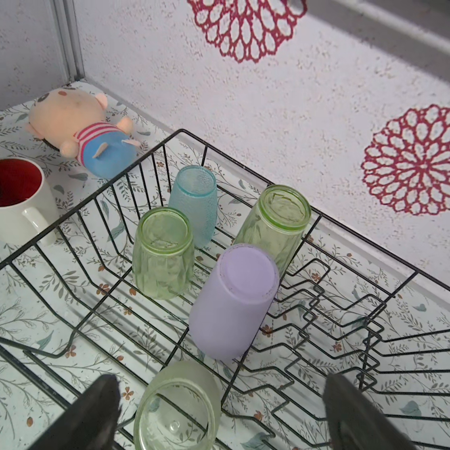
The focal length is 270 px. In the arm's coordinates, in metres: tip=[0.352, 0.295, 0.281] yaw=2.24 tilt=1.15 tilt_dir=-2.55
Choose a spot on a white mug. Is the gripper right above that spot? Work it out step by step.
White mug: pixel (14, 210)
Spot straight below the gripper: (178, 442)
Gap right in the image ≈ -0.218 m
Gap up in the image ≈ 0.204 m
Image right, in the arm's axes = (cos(yaw), sin(yaw)) = (cos(2.24), sin(2.24)) = (-0.620, 0.784)
Image up, in the arm's axes = (-sin(yaw), cos(yaw)) = (-0.784, -0.620)
Move = gap right * image right + gap up * image up = -0.218 * (-0.620, 0.784) + 0.204 * (-0.784, -0.620) = (-0.025, -0.297) m
Target = tip + move = (0.352, 0.295) + (-0.025, -0.297) = (0.327, -0.002) m
Distance to move = sqrt((-0.025)^2 + (-0.297)^2) = 0.298 m
Lined up (within 0.02 m)? 0.298 >= 0.02, so no
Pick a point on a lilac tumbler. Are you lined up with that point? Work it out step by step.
Lilac tumbler: pixel (232, 302)
Spot straight below the gripper: (178, 442)
Gap right in the image ≈ 0.030 m
Gap up in the image ≈ 0.086 m
Image right, in the arm's axes = (cos(yaw), sin(yaw)) = (cos(2.24), sin(2.24)) = (-0.620, 0.784)
Image up, in the arm's axes = (-sin(yaw), cos(yaw)) = (-0.784, -0.620)
Move = gap right * image right + gap up * image up = 0.030 * (-0.620, 0.784) + 0.086 * (-0.784, -0.620) = (-0.086, -0.030) m
Target = tip + move = (0.352, 0.295) + (-0.086, -0.030) = (0.266, 0.265) m
Distance to move = sqrt((-0.086)^2 + (-0.030)^2) = 0.091 m
Lined up (within 0.02 m)? 0.091 >= 0.02, so no
